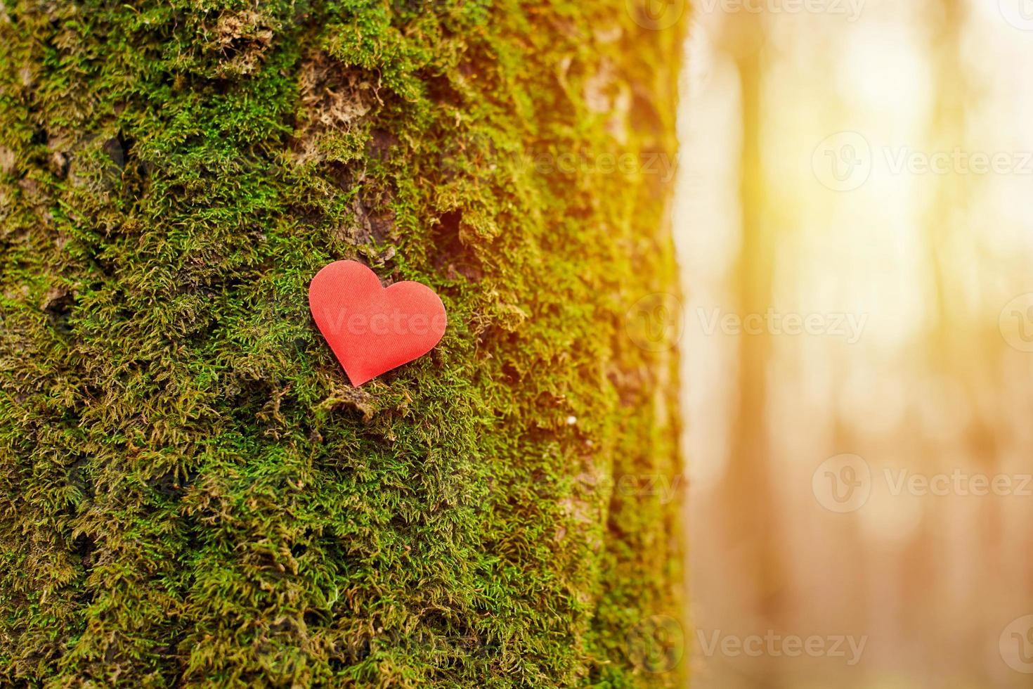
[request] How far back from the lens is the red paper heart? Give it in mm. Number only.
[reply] 238
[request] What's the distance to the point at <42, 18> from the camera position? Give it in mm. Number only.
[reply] 248
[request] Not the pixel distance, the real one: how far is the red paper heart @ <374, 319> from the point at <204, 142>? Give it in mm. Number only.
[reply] 92
